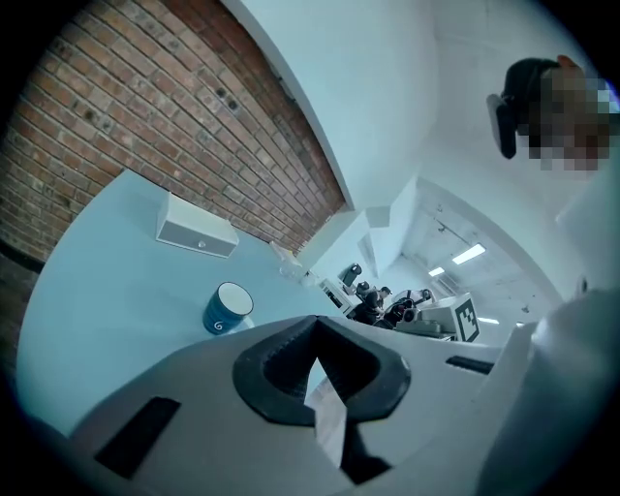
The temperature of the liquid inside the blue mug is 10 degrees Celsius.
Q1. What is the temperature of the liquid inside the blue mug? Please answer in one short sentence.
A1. The liquid inside the blue mug is at 10 degrees Celsius.

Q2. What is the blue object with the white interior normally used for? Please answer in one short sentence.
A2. It is normally used for holding drinks.

Q3. More than 0.09 m between the camera and the mug located at [225, 310]? Format: JSON
A3. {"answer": true}

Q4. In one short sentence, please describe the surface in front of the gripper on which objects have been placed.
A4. The objects are on a plain, pale blue tabletop.

Q5. The white box located at [198, 233] — depth in m? Format: JSON
A5. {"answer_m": 0.336}

Q6. Compute the norm of the vector from the spot at pixel [394, 218] to the mug located at [225, 310]. (in m) Format: JSON
A6. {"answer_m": 1.535}

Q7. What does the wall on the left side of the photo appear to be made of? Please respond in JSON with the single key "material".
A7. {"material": "brick"}

